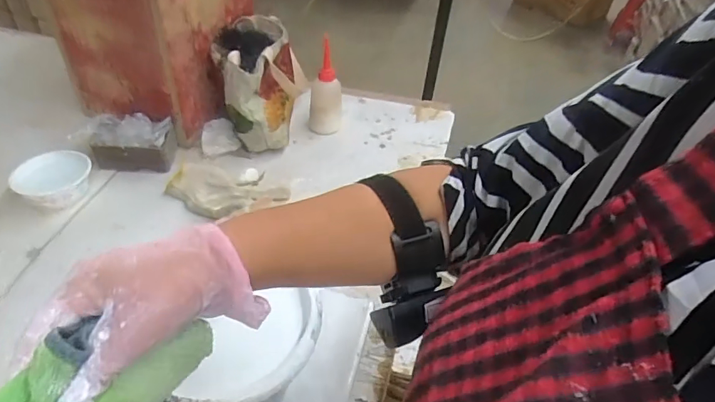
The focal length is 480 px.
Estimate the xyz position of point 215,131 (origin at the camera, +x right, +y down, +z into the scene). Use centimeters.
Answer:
(-26.1, -12.5, 86.5)

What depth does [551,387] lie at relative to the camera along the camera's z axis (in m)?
0.180

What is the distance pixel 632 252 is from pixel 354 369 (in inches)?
17.49

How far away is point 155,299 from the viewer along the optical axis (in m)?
0.252

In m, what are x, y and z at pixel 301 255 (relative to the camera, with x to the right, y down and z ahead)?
(-0.037, 0.035, 0.306)

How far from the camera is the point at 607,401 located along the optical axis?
0.545ft

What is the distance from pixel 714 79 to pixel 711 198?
5.4cm

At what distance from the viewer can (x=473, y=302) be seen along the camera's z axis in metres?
0.249

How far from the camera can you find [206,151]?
0.864 meters

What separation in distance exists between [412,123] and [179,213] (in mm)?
475

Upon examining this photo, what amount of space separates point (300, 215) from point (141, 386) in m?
0.136

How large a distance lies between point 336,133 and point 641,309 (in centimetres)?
79.0

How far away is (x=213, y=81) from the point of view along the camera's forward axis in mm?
872

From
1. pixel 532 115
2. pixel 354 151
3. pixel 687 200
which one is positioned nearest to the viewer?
pixel 687 200

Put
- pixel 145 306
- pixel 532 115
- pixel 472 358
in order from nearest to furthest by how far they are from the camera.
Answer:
pixel 472 358 → pixel 145 306 → pixel 532 115

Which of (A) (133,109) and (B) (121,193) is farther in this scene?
(A) (133,109)

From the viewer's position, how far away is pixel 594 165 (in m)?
0.235

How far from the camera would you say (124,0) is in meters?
0.717

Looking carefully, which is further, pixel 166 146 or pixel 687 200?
pixel 166 146

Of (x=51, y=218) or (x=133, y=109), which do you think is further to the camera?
(x=133, y=109)

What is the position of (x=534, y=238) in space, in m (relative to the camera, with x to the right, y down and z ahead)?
(0.087, 0.019, 0.248)

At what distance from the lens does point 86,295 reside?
25.3cm

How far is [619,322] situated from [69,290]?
26.0 cm
